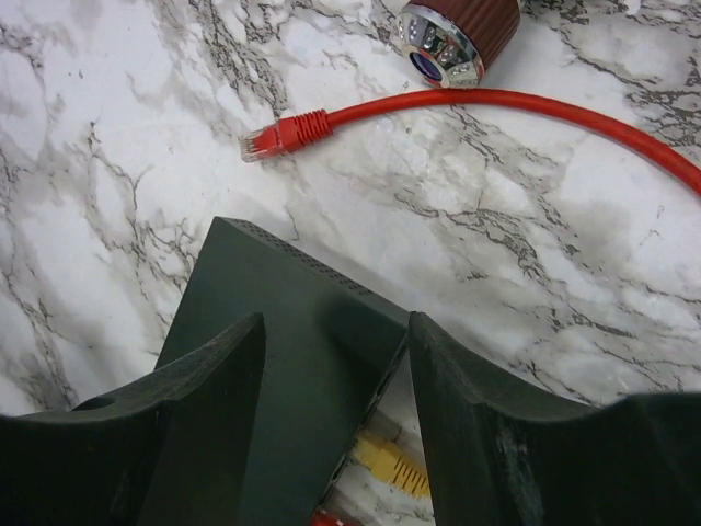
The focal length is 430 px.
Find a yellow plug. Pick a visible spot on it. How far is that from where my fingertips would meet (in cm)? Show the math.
Where the fingertips would meet: at (335, 322), depth ≈ 14.9 cm
Yellow plug: at (386, 460), depth ≈ 17.0 cm
Ahead = object depth - fingertip depth = 17.0 - 14.9 = 2.1 cm
Right of the fingertips ≈ 1.9 cm
Down from the fingertips ≈ 5.8 cm
Straight-line distance = √(ahead² + right² + down²) = √(2.1² + 1.9² + 5.8²) = 6.5 cm
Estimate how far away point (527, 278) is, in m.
0.166
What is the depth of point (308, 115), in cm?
19.1
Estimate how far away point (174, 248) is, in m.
0.233
